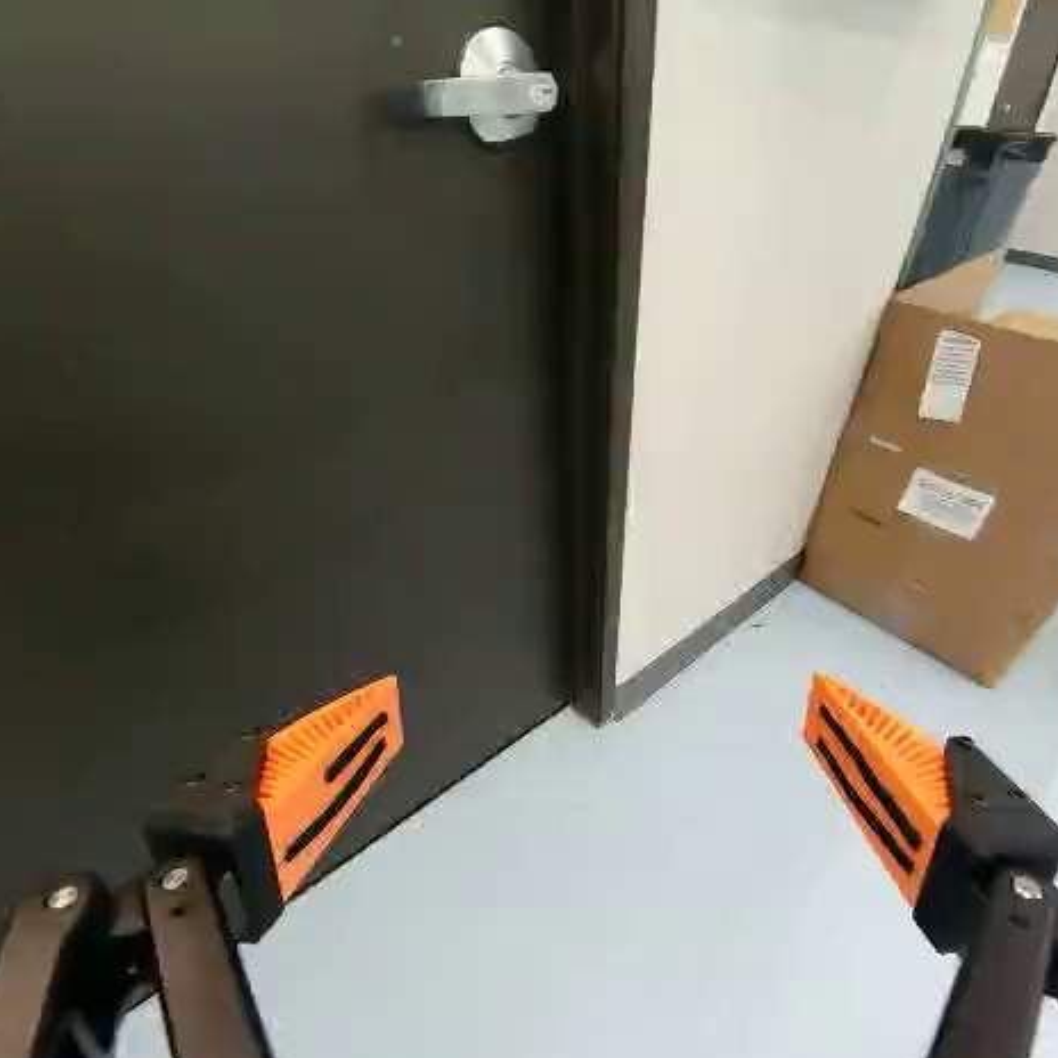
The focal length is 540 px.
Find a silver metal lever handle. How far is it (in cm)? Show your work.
Position in the image: (516, 92)
Edges: (420, 94), (557, 94)
Apparent span = 557 − 420 = 137 px
True span ≈ 11.2 cm
Distance from the camera = focal length × true span / apparent span = 540 × 11.2 / 137 = 44.1 cm
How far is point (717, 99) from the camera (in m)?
0.561
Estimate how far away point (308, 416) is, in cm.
55.0
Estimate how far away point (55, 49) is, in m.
0.329
